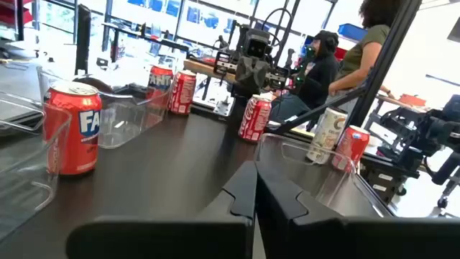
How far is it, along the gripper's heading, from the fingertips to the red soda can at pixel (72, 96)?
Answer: 18.8cm
